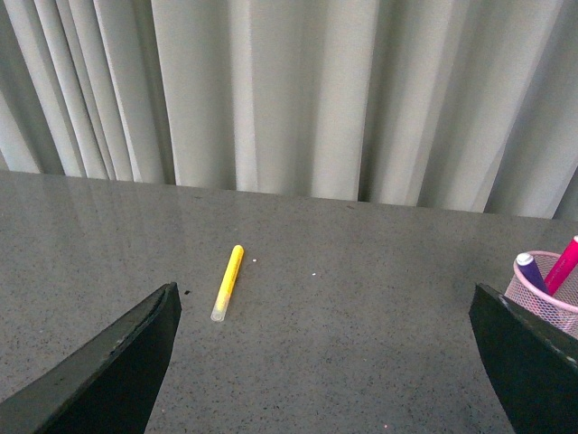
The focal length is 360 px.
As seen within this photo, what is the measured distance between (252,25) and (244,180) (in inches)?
10.48

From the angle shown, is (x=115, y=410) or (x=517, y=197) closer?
(x=115, y=410)

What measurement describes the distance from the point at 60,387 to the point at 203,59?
60.0cm

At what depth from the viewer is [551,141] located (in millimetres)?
605

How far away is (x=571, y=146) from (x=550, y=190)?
8.4 centimetres

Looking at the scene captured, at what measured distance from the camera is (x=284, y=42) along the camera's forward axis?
0.552 metres

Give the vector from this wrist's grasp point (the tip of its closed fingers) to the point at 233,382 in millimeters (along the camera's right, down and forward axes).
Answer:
(-63, 133, 247)

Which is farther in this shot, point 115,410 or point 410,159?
point 410,159

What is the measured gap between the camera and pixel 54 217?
0.590 m

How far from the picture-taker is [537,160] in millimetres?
630

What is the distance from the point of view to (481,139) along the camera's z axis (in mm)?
604

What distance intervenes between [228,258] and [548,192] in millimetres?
577

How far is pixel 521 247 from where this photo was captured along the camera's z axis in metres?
0.574

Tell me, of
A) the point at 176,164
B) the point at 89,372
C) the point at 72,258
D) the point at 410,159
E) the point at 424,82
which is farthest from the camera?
the point at 176,164

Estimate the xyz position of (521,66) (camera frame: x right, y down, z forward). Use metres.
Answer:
(0.342, -0.229, 0.525)

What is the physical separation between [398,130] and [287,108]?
0.628 ft

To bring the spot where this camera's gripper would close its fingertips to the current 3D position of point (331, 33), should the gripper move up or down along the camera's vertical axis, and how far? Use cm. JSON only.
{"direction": "up", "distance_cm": 30.6}

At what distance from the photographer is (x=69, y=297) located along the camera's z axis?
17.09 inches

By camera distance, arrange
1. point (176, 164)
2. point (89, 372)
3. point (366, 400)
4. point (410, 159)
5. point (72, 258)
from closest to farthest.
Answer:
point (89, 372), point (366, 400), point (72, 258), point (410, 159), point (176, 164)

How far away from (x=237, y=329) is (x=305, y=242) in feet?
0.639

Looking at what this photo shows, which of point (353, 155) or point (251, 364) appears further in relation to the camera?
point (353, 155)

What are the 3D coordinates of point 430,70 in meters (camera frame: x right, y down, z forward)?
(0.216, -0.232, 0.546)

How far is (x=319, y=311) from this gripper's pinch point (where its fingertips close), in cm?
34.4

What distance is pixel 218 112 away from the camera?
640 mm

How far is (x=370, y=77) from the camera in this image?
0.563m

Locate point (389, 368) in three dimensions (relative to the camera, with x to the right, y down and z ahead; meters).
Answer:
(0.104, 0.151, 0.370)

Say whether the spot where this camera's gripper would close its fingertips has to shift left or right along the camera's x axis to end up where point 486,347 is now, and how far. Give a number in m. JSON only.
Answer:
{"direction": "right", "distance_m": 0.042}
